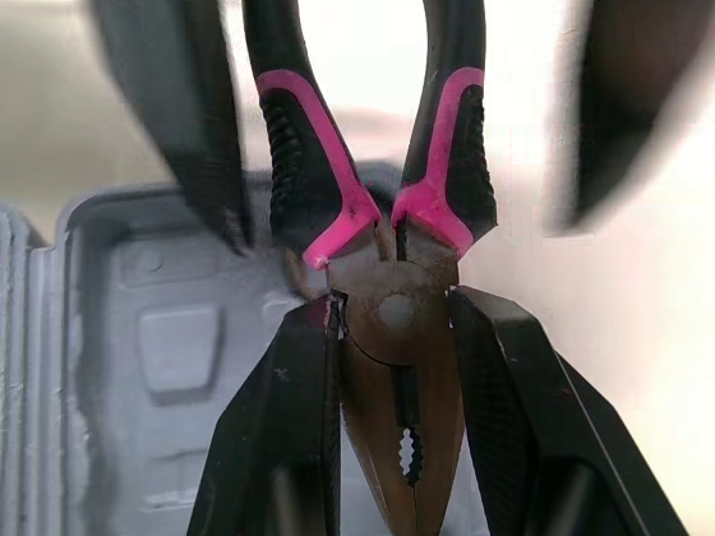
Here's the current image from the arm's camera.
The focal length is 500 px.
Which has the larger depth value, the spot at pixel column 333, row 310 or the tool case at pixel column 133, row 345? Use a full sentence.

When the spot at pixel column 333, row 310 and the tool case at pixel column 133, row 345 are compared by camera distance, the farther is the tool case at pixel column 133, row 345.

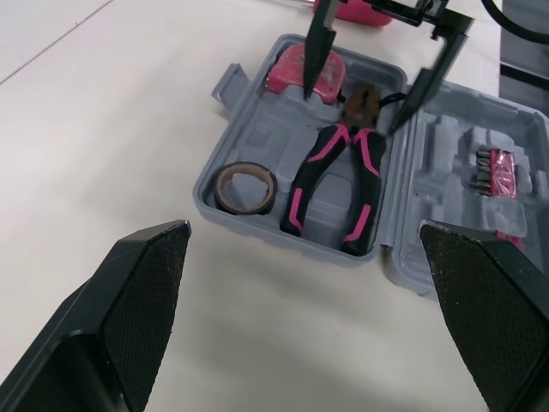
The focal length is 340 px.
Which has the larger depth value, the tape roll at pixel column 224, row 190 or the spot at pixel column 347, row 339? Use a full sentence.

When the tape roll at pixel column 224, row 190 and the spot at pixel column 347, row 339 are compared by camera distance, the farther is the tape roll at pixel column 224, row 190.

